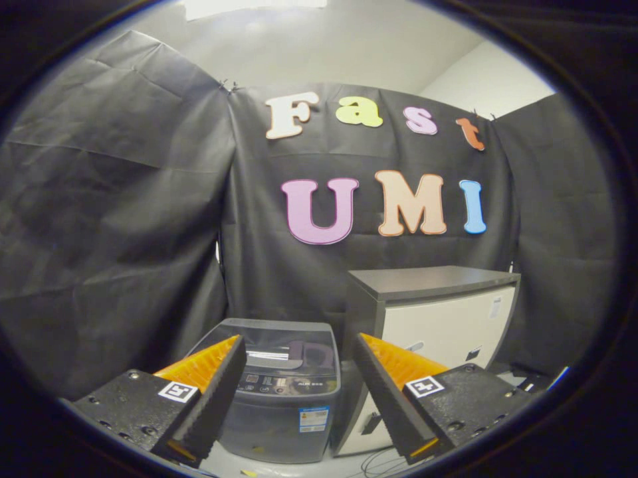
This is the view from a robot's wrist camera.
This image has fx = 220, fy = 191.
Which is farther away in this picture, pixel (x=377, y=381) or pixel (x=249, y=370)?
Pixel (x=249, y=370).
please estimate depth for the small grey top-loading washing machine near (x=284, y=392)
[m] No need to be exact.
Around 0.30 meters.
Need to know the nearer one: pixel (x=142, y=311) or pixel (x=428, y=111).
Pixel (x=142, y=311).
which one closer to camera, pixel (x=470, y=332) or pixel (x=379, y=257)?
Pixel (x=470, y=332).
What's the distance from my viewpoint to pixel (x=143, y=353) in m? No need to be exact.
Around 0.36 meters.
